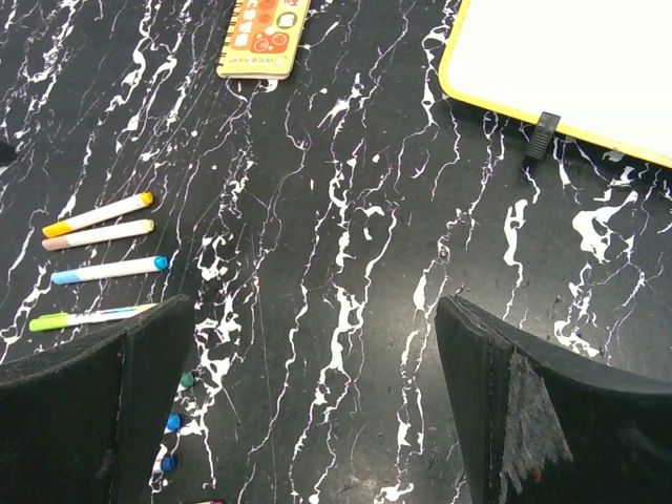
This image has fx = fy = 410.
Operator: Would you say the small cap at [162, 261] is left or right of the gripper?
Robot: left
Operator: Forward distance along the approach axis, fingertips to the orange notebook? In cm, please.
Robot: 34.5
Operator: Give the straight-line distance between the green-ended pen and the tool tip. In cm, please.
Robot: 34.3
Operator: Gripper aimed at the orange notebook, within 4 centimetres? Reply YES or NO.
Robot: NO
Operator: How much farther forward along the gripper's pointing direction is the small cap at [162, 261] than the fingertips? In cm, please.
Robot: 15.1
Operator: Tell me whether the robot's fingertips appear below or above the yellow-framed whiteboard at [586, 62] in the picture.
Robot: below
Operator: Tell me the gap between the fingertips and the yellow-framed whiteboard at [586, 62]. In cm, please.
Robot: 26.0
